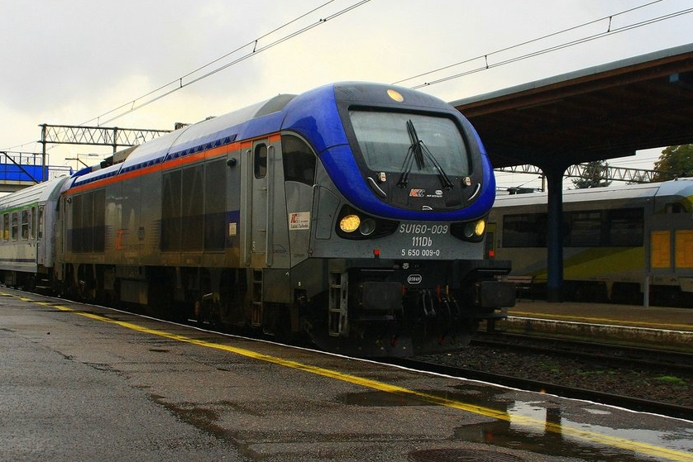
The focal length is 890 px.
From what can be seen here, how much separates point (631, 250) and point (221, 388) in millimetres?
20203

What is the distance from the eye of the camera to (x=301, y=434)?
242 inches

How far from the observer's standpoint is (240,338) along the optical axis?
41.4 ft

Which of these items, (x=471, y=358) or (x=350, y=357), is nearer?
(x=350, y=357)

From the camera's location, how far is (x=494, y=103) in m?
20.5

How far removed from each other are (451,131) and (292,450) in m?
6.88

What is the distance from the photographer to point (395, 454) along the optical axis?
18.6 feet

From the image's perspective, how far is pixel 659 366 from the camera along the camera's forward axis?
12.4 m

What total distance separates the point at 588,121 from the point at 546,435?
16.1 m

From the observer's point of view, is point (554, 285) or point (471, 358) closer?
point (471, 358)

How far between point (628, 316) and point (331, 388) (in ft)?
45.0

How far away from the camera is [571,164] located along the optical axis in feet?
83.7

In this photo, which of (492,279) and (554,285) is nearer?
(492,279)

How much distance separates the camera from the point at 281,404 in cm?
727

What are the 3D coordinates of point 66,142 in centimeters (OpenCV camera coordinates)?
(-1489, -471, 4729)

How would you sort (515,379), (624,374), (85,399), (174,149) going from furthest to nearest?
(174,149)
(624,374)
(515,379)
(85,399)

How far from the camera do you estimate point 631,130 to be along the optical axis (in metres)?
22.2

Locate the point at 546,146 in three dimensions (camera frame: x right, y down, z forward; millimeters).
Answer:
(5505, -2328, 24678)

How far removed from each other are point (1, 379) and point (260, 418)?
9.64 ft

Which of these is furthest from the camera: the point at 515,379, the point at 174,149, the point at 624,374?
the point at 174,149

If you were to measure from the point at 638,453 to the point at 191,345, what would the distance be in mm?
6666

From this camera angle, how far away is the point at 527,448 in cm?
597

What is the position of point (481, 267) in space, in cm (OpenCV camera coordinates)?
(171, 46, 1135)
